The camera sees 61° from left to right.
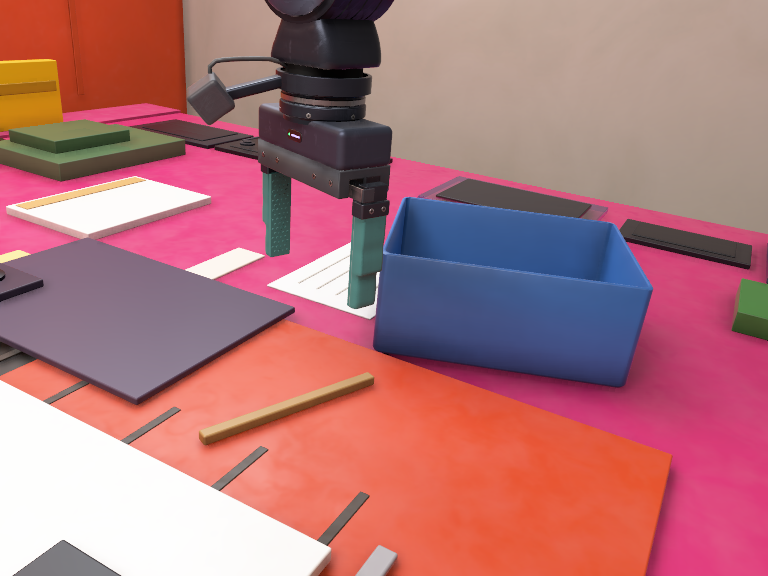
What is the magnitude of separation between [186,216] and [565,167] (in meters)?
1.065

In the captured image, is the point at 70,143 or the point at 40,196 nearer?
the point at 40,196

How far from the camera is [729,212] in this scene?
62.91 inches

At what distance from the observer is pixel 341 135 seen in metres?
0.439

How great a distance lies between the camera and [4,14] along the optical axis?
169.1 cm

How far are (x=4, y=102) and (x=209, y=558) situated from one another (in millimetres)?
1426

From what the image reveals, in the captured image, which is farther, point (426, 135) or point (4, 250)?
point (426, 135)

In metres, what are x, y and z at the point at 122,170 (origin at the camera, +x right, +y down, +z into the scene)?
(-0.527, -0.237, 1.321)

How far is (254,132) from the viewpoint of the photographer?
175.8cm

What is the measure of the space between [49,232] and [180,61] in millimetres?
1451

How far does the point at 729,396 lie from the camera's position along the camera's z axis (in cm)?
71.4

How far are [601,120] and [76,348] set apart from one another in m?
1.420

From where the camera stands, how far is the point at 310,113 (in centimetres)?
45.7

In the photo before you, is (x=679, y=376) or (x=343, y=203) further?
(x=343, y=203)

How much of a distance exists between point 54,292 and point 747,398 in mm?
787

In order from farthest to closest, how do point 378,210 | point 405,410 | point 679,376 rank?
point 679,376 → point 405,410 → point 378,210

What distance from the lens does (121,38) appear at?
201.7 cm

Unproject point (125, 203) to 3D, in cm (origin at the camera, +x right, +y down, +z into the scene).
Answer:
(-43.1, -14.1, 109.3)

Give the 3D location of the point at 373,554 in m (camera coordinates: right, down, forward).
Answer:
(-0.007, 0.181, 0.445)

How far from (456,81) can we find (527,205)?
2.266 feet

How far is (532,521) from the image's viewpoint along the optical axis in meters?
0.497

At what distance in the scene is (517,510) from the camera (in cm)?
50.7

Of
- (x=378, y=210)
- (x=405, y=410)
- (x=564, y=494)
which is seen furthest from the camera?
(x=405, y=410)
